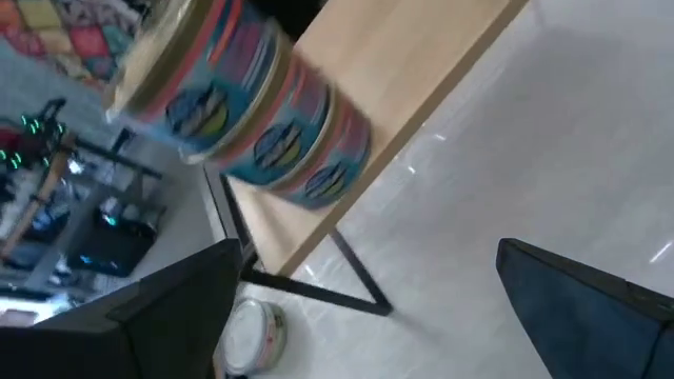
Query: What depth does the camera see the surface at <44, 248> at?
[a] 493.1 cm [b] 209.5 cm [c] 321.4 cm
Result: c
Query: Looking at this photo, is the surface at <428, 214> farther from the camera than the surface at <641, 168>?
[a] No [b] Yes
Result: b
Query: Between the surface at <101, 192> and the surface at <646, 163>, which is nearer the lens?
[a] the surface at <646, 163> [b] the surface at <101, 192>
Result: a
Query: What's the range from the camera to the surface at <470, 86>?
[a] 17.1 cm [b] 3.6 cm [c] 37.3 cm [d] 7.9 cm
Result: c
